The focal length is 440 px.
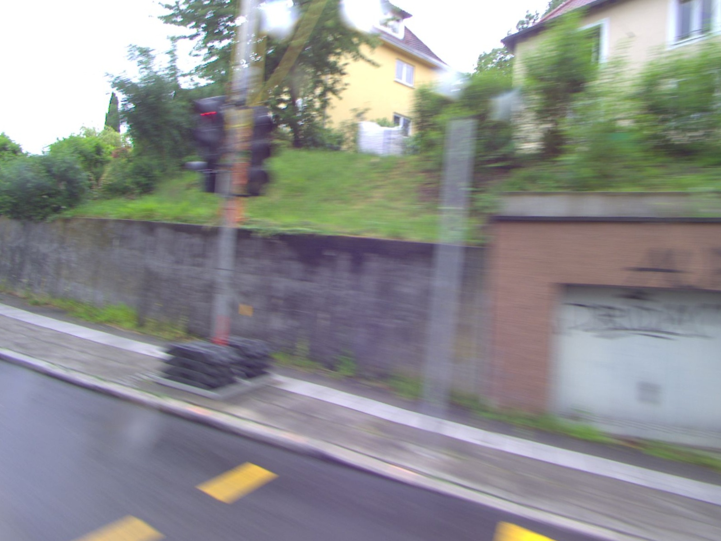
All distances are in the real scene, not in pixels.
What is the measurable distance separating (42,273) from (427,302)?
8.98 meters

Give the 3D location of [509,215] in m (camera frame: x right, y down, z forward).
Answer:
(2.03, -0.72, 5.95)

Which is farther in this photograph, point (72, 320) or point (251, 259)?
point (72, 320)

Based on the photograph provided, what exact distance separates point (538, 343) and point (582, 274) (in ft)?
3.13

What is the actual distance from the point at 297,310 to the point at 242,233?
5.31ft

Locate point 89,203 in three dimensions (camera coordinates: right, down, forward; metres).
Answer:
(-7.04, -1.68, 12.11)

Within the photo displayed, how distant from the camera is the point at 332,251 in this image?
21.7 feet

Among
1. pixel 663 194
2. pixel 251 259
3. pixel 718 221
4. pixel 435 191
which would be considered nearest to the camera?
pixel 718 221

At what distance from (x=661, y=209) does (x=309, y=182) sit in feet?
21.9

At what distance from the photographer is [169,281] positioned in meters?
8.03

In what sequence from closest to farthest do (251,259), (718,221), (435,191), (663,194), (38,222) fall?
(718,221)
(663,194)
(251,259)
(435,191)
(38,222)

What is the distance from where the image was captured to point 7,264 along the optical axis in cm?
1126

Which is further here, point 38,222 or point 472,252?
point 38,222

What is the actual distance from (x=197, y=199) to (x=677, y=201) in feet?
27.7

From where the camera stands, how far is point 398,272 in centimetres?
618

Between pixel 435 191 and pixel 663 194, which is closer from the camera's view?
pixel 663 194

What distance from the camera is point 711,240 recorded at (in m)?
4.72

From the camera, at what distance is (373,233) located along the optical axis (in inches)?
271

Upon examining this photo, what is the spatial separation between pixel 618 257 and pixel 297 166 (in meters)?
7.34

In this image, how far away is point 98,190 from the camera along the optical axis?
12.3m

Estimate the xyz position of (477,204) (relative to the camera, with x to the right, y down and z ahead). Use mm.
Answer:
(1914, -1041, 7160)

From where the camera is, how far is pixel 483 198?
7057 millimetres

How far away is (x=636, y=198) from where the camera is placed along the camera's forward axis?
5.43m
